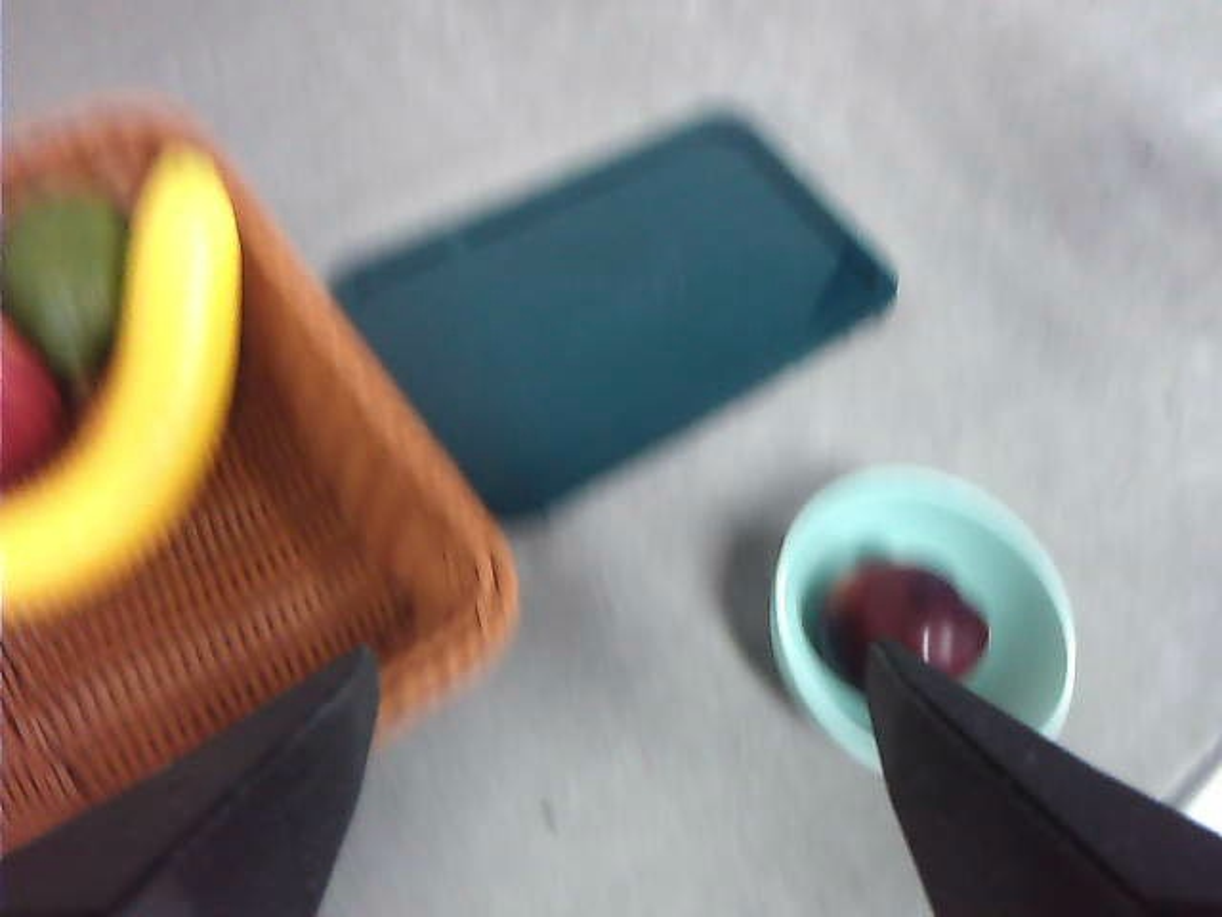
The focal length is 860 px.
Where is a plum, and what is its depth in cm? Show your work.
Position in the image: (902, 602)
Edges: (820, 628), (976, 613)
Span in pixels = √((976 − 820)² + (628 − 613)²) = 157 px
Physical span ≈ 6.0 cm
Depth = focal length × physical span / span in pixels = 860 × 6.0 / 157 = 32.9 cm
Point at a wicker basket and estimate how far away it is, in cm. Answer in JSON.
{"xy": [333, 533], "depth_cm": 35.9}
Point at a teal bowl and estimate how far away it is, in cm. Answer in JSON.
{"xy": [923, 516], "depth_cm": 37.5}
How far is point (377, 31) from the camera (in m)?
0.499
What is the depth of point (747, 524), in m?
0.403
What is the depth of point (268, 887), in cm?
9.3
